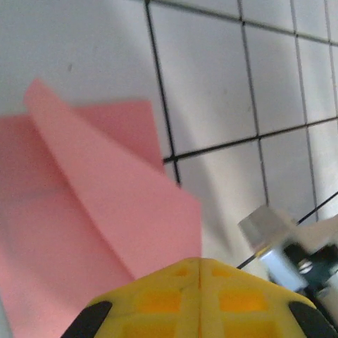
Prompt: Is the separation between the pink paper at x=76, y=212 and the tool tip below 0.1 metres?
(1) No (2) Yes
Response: (2)

